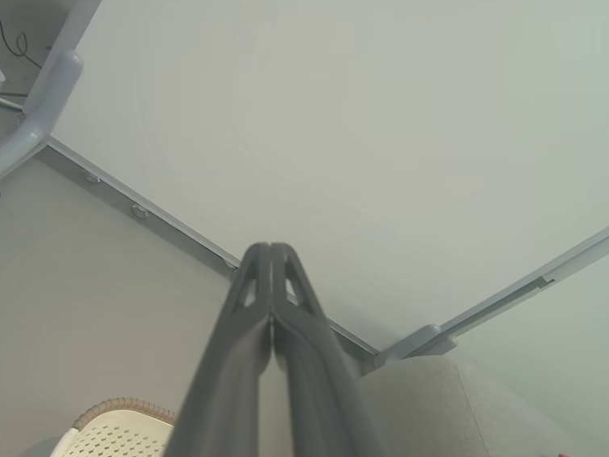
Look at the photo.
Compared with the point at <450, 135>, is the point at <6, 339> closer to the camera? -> Yes
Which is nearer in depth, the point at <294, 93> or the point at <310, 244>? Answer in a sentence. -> When the point at <294, 93> and the point at <310, 244> are compared by distance to the camera, the closer is the point at <294, 93>.
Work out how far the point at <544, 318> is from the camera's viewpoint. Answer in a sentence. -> The camera depth at the point at <544, 318> is 98.4 cm.
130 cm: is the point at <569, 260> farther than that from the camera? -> No
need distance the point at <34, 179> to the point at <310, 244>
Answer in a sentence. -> The distance from the point at <34, 179> to the point at <310, 244> is 55.0 cm.
